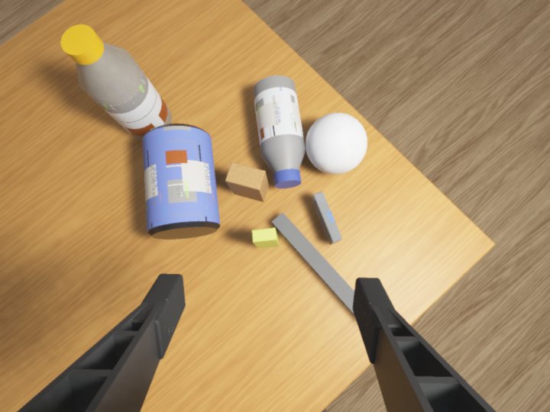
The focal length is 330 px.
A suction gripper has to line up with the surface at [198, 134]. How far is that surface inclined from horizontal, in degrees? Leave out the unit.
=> 52
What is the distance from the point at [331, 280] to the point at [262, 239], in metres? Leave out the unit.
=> 0.094
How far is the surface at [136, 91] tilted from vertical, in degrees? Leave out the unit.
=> 0
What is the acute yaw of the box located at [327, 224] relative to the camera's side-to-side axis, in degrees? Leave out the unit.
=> 70
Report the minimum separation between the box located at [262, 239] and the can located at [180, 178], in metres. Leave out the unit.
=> 0.039
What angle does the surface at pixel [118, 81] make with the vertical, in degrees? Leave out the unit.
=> 29
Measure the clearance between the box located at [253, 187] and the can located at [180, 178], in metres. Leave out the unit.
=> 0.014
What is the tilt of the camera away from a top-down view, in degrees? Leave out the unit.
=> 13
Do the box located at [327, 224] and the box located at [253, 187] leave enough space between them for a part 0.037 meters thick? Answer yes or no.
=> yes
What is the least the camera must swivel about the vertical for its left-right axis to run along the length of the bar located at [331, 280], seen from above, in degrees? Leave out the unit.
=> 49
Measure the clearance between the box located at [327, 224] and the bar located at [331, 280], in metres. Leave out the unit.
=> 0.016
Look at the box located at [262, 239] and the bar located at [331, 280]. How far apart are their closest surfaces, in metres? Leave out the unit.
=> 0.005
